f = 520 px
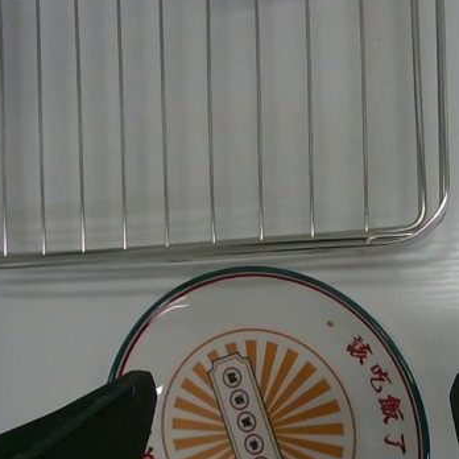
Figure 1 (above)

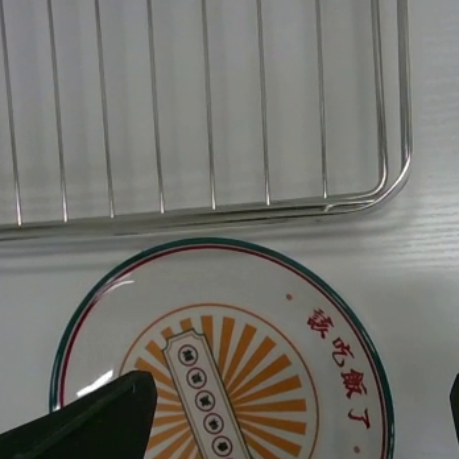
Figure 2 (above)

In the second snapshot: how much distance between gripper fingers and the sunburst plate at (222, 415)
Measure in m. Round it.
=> 0.16 m
